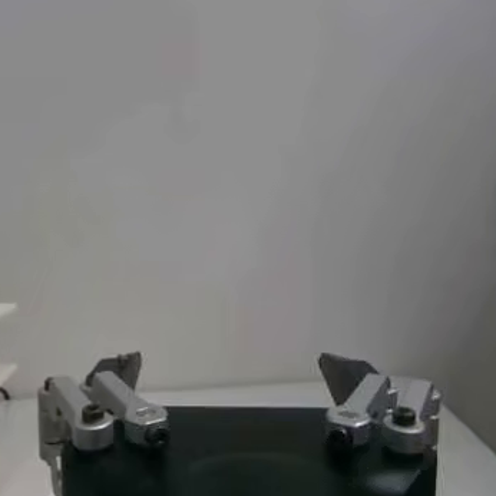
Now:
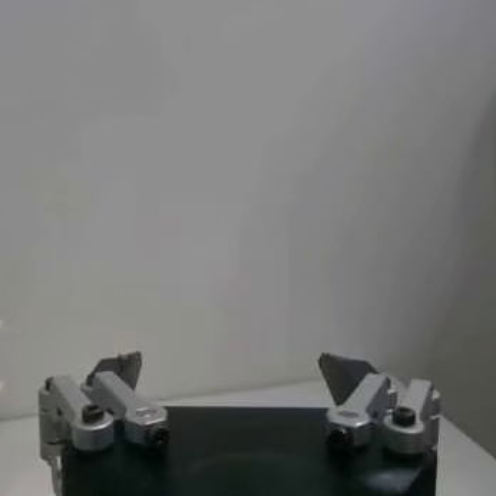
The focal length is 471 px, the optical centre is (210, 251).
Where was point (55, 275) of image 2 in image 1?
[77, 259]
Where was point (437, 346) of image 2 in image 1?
[466, 352]
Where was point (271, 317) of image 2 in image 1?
[293, 313]
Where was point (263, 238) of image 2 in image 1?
[288, 232]
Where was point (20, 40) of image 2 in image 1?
[52, 20]
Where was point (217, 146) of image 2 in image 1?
[245, 135]
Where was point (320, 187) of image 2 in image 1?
[351, 181]
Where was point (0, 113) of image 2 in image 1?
[29, 94]
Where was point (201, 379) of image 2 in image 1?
[218, 371]
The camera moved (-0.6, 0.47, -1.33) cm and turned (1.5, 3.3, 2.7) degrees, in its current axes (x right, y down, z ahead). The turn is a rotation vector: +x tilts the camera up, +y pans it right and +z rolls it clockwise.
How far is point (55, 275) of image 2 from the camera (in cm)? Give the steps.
Match in image 1: (77, 259)
Lens distortion: small
Without the rotation = (77, 259) rotated by (-1.5, -3.3, -2.7) degrees = (48, 279)
Parallax in x = 48 - 55 = -7 px, too small to triangulate
Depth by eye ~ 69.3 cm
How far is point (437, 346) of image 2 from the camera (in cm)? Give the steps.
Match in image 1: (466, 352)
Lens distortion: small
Without the rotation = (466, 352) rotated by (-1.5, -3.3, -2.7) degrees = (438, 351)
Parallax in y = 351 - 346 = 5 px, too small to triangulate
Depth by eye ~ 69.6 cm
